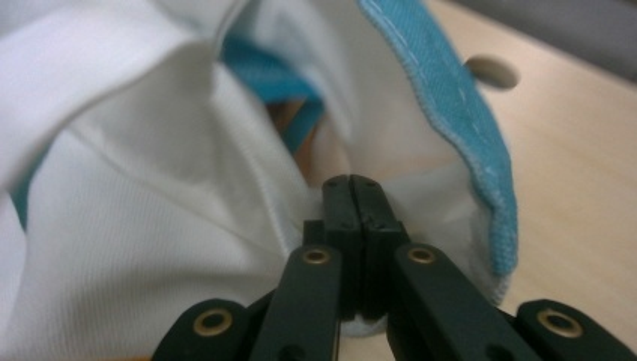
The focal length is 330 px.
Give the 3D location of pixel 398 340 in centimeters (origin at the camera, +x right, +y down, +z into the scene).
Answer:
(1.7, 3.5, 7.0)

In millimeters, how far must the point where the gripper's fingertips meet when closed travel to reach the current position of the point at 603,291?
193

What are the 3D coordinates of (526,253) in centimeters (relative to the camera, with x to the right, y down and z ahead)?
(13.2, 4.6, 20.5)

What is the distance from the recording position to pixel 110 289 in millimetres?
123

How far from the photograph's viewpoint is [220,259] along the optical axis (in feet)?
0.463

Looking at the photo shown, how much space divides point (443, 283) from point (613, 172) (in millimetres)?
279

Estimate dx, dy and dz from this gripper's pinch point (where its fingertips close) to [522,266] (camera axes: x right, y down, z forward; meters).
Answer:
(0.117, 0.047, 0.087)

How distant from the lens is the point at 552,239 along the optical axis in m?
0.212

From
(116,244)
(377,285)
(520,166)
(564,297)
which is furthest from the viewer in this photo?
(520,166)

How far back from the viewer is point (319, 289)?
0.199ft

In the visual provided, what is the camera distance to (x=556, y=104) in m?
0.289

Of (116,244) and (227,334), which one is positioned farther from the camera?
(116,244)

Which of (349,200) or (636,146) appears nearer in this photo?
(349,200)

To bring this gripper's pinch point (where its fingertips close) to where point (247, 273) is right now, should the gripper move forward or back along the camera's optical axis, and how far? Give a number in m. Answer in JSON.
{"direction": "forward", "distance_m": 0.029}

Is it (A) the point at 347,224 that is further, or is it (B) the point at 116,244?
(B) the point at 116,244

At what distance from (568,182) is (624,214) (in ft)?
0.127

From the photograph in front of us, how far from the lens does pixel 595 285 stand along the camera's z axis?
19.7cm

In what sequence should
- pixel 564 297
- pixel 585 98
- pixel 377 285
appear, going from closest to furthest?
pixel 377 285 → pixel 564 297 → pixel 585 98

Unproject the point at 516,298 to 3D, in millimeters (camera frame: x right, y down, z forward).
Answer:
(115, 69, 188)

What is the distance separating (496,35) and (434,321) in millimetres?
383

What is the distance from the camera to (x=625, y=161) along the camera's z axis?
0.257 metres

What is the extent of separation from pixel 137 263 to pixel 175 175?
0.043 metres

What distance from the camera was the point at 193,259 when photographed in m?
0.141

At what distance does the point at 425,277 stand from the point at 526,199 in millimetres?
208

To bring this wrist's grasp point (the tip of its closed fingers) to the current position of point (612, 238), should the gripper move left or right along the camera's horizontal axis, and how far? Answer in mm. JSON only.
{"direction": "right", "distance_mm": 188}

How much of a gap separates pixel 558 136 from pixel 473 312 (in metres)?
0.279

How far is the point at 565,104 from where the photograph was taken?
290 millimetres
